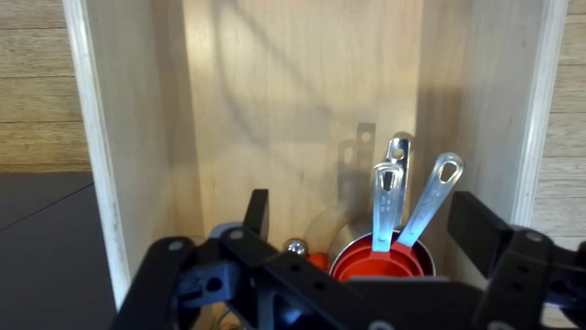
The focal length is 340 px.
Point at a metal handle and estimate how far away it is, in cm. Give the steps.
Position in the image: (438, 188)
Endpoints: (409, 246), (455, 154)
Span in the image = √((455 − 409)² + (246 − 154)²) = 103 px
Physical span ≈ 7.7 cm
Depth = focal length × physical span ÷ span in the image = 340 × 7.7 ÷ 103 = 25.4 cm
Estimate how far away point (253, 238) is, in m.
0.11
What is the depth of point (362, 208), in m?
0.30
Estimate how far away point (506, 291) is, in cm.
8.1
